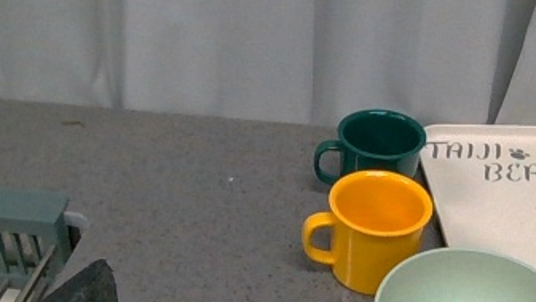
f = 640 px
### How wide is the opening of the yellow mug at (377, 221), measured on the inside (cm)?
7

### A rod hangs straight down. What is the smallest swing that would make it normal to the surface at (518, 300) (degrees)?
64

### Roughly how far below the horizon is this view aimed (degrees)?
32

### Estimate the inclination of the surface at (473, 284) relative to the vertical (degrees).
26

